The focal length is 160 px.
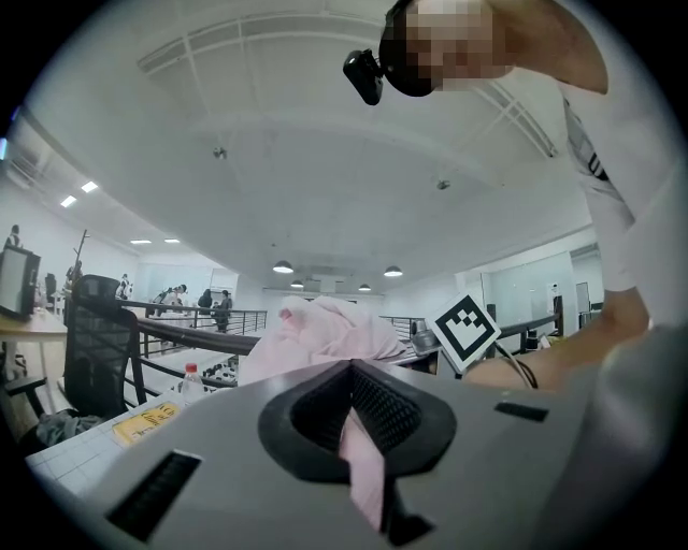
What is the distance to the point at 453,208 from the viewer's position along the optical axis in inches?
121.95

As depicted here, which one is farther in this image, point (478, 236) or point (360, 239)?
point (360, 239)

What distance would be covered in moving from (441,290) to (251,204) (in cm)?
556.5

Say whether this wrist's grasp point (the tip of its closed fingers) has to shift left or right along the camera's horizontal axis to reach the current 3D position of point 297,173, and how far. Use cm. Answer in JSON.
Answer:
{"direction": "left", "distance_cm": 87.4}

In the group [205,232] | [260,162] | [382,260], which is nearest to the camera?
[260,162]

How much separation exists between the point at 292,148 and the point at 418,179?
223.6cm

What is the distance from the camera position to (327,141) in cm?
199.7

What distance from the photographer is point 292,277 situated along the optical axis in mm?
6765

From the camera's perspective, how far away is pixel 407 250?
16.415 ft

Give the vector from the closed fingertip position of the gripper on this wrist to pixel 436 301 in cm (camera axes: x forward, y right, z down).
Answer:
(437.6, 277.0, 67.0)

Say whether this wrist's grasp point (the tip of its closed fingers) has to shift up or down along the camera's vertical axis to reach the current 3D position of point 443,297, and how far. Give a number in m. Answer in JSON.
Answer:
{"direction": "down", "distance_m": 0.515}

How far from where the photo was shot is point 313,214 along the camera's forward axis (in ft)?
12.005

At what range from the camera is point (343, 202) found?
328.9cm

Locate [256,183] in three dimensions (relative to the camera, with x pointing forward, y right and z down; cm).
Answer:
(270.4, -174.6, -186.8)

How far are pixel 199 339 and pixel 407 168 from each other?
3298mm

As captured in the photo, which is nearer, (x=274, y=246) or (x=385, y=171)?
(x=385, y=171)

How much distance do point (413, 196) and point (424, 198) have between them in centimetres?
24.4

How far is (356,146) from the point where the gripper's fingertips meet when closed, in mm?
2856

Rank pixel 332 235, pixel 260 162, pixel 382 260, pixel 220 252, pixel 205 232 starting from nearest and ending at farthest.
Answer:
pixel 260 162 < pixel 205 232 < pixel 220 252 < pixel 332 235 < pixel 382 260

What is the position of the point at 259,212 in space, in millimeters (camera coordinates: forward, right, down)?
(3511, -2066, -1588)

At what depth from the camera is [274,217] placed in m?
3.737

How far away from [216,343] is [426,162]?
3328 mm

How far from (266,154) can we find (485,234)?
14.655 feet

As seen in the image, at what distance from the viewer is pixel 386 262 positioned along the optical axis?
5880 mm

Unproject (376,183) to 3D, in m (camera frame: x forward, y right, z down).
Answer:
(2.774, 0.601, -1.783)

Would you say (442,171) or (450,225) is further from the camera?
(450,225)

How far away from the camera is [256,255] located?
16.608ft
